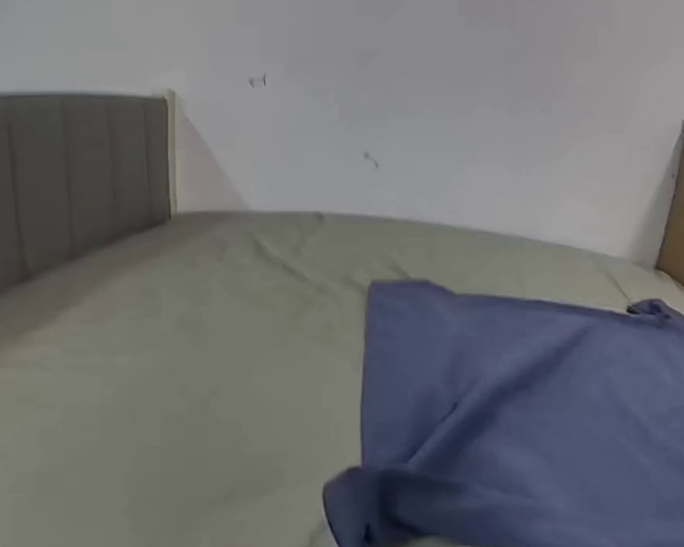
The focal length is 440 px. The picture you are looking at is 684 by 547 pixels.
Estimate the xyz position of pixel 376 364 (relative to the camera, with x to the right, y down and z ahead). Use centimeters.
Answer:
(3.3, 8.5, 41.1)

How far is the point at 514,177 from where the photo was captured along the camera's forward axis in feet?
3.98

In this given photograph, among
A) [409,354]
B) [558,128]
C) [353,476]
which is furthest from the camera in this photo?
[558,128]

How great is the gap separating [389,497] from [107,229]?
953 millimetres

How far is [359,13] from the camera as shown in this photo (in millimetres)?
1142

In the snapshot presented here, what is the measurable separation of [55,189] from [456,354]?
80.1cm

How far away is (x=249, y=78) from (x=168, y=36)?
30.7 cm

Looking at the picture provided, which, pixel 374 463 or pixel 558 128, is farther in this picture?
pixel 558 128

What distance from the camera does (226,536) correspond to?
0.679 feet

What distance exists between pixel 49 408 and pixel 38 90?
4.815 ft

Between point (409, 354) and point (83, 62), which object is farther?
point (83, 62)

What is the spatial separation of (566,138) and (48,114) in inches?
49.80

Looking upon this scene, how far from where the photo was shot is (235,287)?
617 mm

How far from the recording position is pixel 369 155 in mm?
1252

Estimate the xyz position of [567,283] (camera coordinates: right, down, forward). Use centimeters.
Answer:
(42.8, 0.0, 77.9)

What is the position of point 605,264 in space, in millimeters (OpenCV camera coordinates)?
(681, -59, 1033)

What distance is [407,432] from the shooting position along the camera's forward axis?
0.31 metres

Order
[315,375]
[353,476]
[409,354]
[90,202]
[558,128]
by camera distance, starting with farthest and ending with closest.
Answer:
[558,128] > [90,202] > [409,354] > [315,375] > [353,476]

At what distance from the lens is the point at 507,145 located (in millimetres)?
1192

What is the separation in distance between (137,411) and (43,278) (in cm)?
54.3

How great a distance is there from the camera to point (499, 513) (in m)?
0.22

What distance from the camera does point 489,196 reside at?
48.75 inches

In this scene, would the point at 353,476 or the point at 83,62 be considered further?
the point at 83,62
